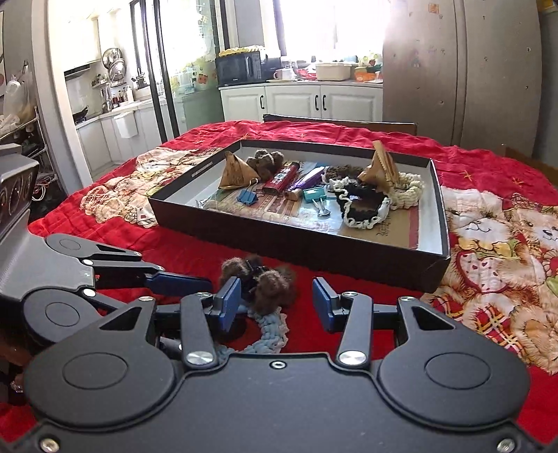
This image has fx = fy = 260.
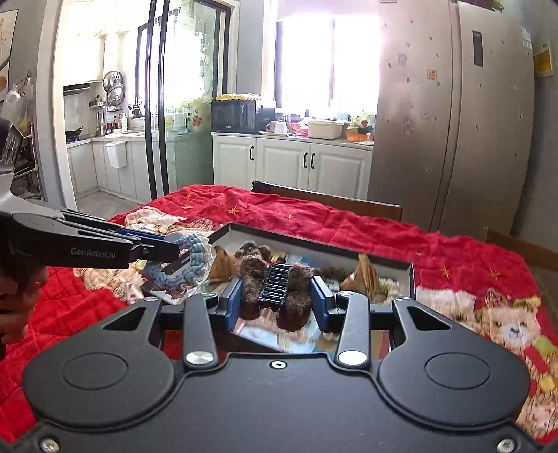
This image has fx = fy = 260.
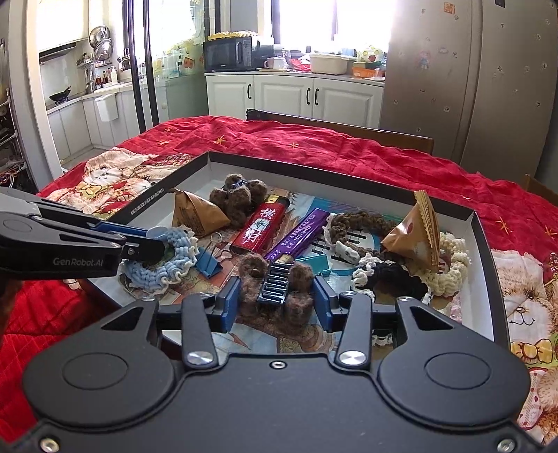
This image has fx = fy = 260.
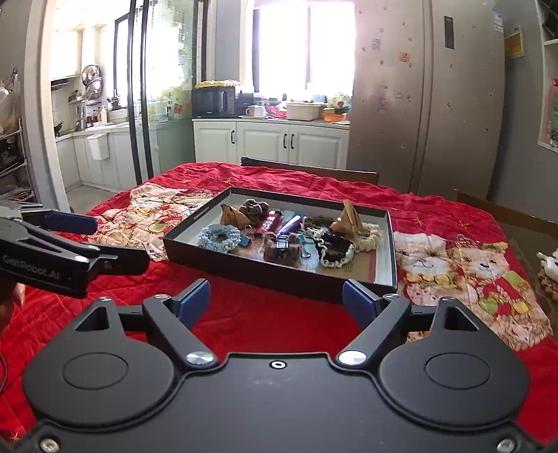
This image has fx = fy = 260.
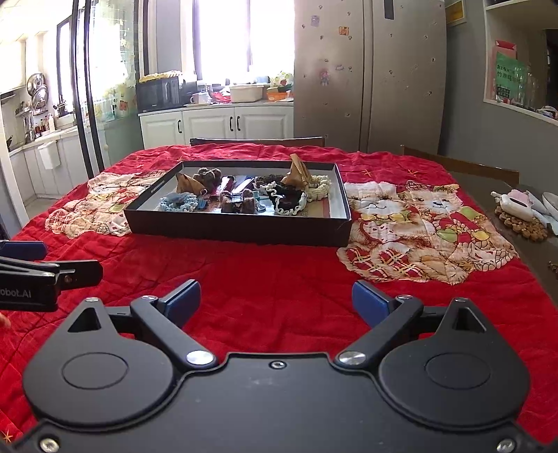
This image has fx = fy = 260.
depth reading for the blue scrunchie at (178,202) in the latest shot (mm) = 412
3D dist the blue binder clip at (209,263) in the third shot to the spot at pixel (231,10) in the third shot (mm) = 2463
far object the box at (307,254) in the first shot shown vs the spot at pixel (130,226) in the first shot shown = spot at pixel (130,226) in the first shot shown
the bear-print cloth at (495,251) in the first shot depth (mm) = 204
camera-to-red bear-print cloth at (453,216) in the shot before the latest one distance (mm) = 507
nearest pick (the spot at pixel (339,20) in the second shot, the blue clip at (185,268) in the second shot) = blue clip at (185,268) in the second shot
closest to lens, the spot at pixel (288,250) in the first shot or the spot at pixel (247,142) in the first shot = spot at pixel (288,250) in the first shot
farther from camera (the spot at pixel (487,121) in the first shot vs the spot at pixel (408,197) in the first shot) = spot at pixel (487,121) in the first shot
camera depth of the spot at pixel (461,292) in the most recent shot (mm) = 237
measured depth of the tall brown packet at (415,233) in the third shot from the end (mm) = 168
